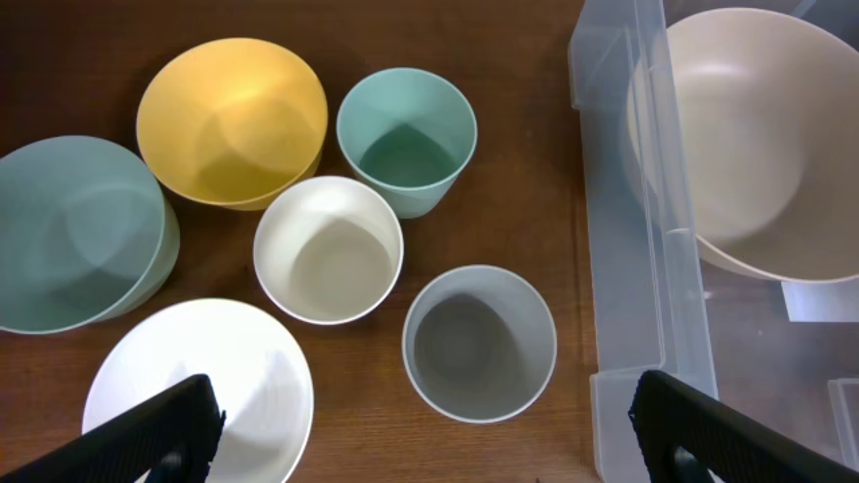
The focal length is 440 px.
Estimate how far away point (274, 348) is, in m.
0.272
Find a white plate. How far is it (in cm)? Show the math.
Location: (210, 336)
Edges: (114, 348), (310, 425)
Span in the image = √((310 - 114)² + (425 - 348)²) = 211 px
True span ≈ 11.6 cm
Depth = focal length · true span / span in the image = 440 · 11.6 / 211 = 24.2 cm
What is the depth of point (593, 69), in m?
0.300
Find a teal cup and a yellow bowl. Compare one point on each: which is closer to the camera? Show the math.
Teal cup: pixel (87, 219), depth ≈ 29.8 cm
Yellow bowl: pixel (234, 106), depth ≈ 32.8 cm
Comparison: 29.8 < 32.8
Closer: teal cup
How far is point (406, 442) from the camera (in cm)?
27.7
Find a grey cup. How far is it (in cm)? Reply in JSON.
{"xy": [478, 333], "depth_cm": 29.3}
